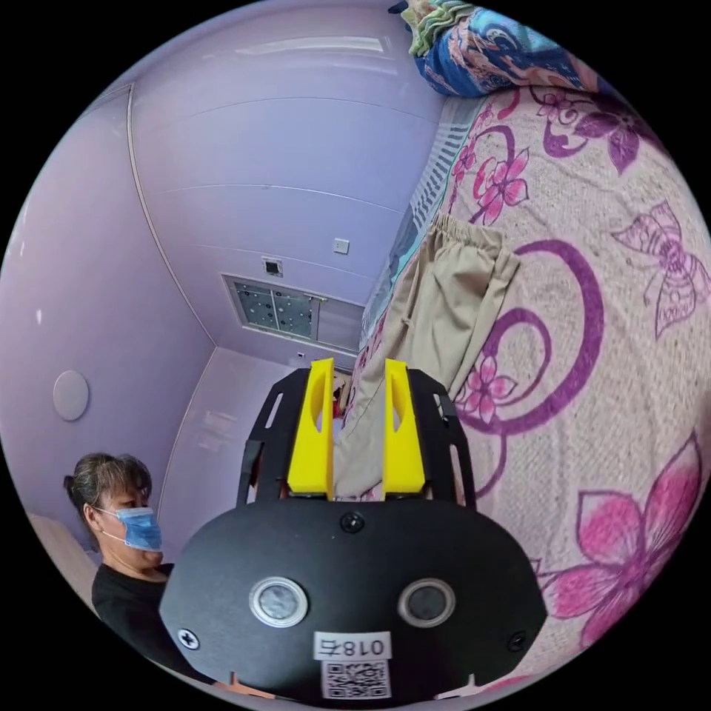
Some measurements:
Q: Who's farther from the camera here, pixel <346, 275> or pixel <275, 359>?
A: Farther: pixel <275, 359>
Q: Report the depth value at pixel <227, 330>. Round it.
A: Maybe 2.3m.
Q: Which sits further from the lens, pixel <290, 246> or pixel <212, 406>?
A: Looks like pixel <212, 406>.
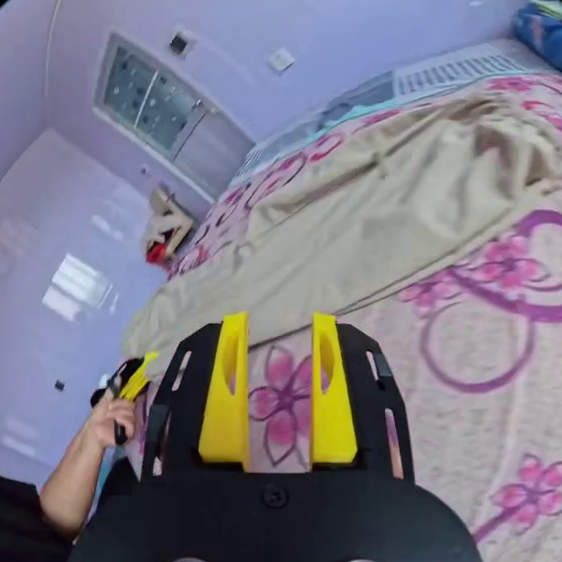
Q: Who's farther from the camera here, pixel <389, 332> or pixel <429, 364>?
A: Farther: pixel <389, 332>
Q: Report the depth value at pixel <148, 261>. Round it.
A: Maybe 2.1m.
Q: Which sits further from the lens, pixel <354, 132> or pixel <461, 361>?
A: Looks like pixel <354, 132>.
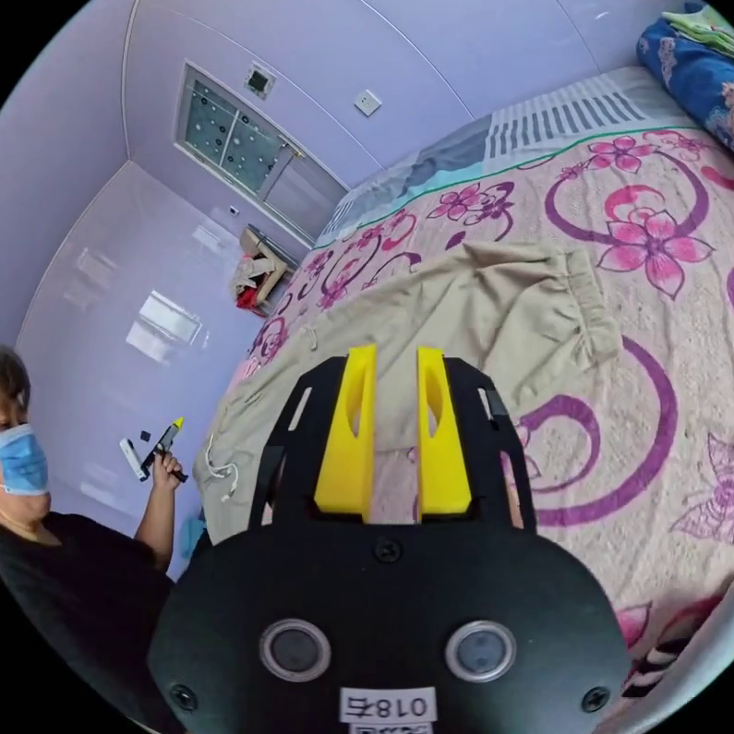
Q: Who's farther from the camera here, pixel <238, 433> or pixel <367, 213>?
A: Farther: pixel <367, 213>
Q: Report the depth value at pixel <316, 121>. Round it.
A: Maybe 0.8m.
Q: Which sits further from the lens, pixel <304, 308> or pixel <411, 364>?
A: Looks like pixel <304, 308>.
